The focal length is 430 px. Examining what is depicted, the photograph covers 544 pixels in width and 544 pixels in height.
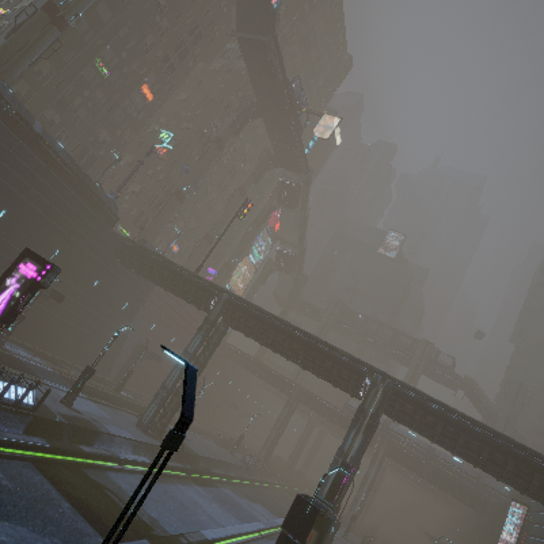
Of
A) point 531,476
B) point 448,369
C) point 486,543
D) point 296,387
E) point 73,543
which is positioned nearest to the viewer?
point 73,543

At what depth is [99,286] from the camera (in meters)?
41.4

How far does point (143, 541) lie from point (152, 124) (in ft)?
179

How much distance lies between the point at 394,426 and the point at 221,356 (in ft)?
88.2

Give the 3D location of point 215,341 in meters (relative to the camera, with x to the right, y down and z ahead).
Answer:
(-4.91, 5.60, 36.97)

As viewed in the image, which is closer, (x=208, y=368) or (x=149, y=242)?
(x=149, y=242)

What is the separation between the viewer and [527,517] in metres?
38.2

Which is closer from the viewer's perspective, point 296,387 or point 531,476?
point 531,476

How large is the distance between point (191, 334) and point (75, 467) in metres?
38.1

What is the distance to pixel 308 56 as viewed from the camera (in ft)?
247

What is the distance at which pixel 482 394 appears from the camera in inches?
2867

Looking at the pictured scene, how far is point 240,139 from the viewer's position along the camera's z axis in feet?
230

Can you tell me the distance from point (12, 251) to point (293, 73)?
6165 centimetres

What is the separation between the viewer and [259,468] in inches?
2306

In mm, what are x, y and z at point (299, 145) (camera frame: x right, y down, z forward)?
(3708, -18200, 60557)

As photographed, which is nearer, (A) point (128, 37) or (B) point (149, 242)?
(A) point (128, 37)

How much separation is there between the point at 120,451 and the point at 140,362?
25267 millimetres

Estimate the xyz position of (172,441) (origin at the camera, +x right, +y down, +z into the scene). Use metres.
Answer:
(-1.32, 2.18, 5.86)

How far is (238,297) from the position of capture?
35.3 metres

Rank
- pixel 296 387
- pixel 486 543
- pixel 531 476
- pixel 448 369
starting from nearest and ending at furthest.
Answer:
pixel 531 476
pixel 486 543
pixel 296 387
pixel 448 369

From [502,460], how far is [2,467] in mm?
26028

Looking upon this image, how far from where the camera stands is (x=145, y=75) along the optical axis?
154 ft

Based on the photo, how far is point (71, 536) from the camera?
15526 millimetres
